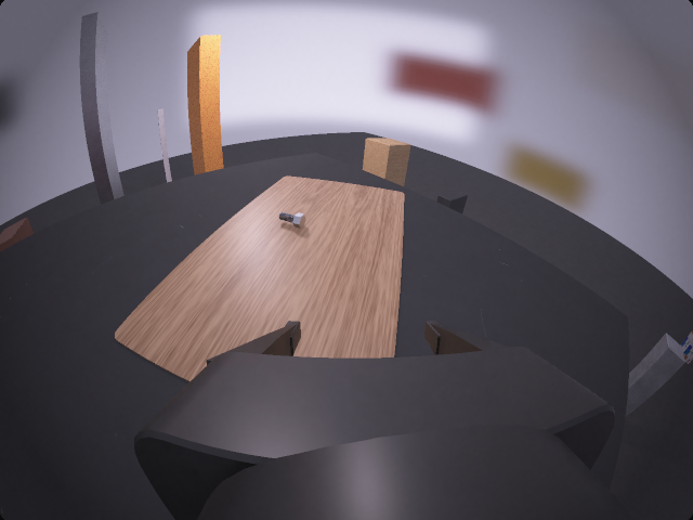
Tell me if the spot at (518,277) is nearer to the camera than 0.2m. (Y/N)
N.

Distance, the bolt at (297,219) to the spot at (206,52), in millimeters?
It's about 1666mm.

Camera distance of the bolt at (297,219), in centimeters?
That's 37.1cm.

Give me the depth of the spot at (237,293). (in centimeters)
26.2cm, roughly.

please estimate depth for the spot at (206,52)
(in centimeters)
114.9cm.

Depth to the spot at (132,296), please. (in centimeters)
Estimated at 23.6cm.

